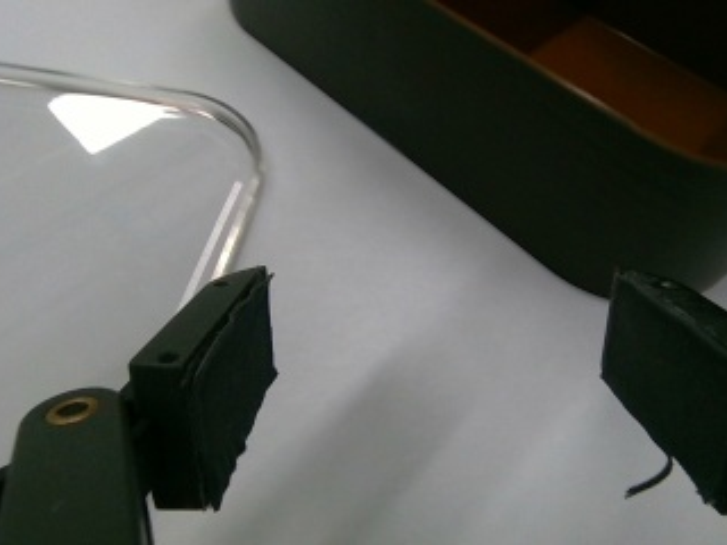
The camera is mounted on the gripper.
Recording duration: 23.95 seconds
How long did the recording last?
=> The recording lasted 23.95 seconds.
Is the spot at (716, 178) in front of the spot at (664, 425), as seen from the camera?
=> No.
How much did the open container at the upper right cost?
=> The photo doesn't show what the container cost, so I can't tell.
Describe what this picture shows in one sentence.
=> Two dark gripper fingers reach over a pale surface, with a clear, rounded-corner item on the left and an open dark container with a brownish-orange interior at the upper right.
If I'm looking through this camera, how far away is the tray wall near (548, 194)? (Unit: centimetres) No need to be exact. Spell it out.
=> Fourteen centimetres.
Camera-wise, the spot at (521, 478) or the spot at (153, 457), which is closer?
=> The spot at (153, 457).
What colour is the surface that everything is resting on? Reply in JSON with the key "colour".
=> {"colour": "white"}
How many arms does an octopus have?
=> An octopus has eight arms.
